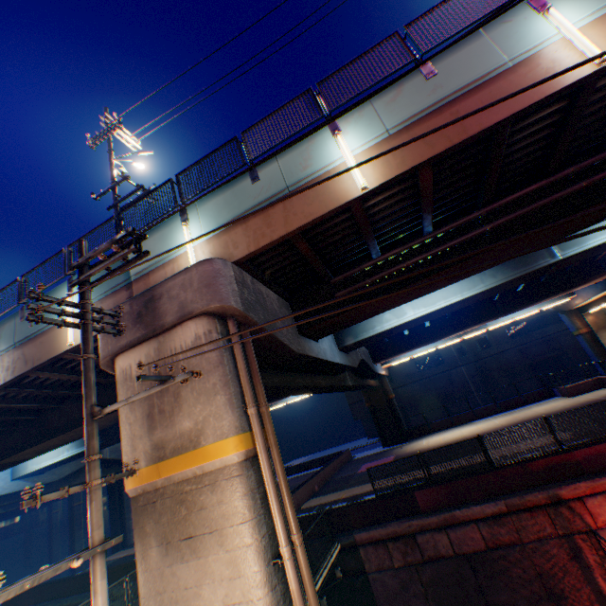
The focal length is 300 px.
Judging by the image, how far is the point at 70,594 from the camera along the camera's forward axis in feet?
57.6

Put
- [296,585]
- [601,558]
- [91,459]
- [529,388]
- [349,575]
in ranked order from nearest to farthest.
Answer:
[91,459], [296,585], [601,558], [349,575], [529,388]

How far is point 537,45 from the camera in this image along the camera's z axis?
6551mm

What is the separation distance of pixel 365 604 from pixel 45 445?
53.3ft

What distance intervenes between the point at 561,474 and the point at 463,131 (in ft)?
41.0

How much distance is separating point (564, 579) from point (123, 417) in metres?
15.1

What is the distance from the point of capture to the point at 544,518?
426 inches

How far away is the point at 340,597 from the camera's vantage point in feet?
41.1

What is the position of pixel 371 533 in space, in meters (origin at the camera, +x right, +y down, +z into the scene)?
(2.83, 9.52, 12.51)

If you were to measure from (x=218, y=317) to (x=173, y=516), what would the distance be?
13.9 ft

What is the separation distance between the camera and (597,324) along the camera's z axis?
28547 millimetres

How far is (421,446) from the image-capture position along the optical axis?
26516mm

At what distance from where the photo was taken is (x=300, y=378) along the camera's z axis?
1312 cm

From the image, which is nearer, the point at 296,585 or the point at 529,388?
the point at 296,585

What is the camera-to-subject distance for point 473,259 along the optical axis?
948cm

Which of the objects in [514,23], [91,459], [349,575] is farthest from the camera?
[349,575]

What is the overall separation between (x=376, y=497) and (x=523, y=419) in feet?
56.0

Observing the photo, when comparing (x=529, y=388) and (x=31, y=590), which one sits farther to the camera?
(x=529, y=388)

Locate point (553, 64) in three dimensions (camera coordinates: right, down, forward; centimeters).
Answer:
(524, -498, 634)

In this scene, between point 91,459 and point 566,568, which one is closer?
point 91,459

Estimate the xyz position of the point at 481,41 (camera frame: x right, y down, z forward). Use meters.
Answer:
(4.14, -6.08, 7.04)

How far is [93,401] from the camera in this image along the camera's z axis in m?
5.48

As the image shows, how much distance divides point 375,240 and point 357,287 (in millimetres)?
1619
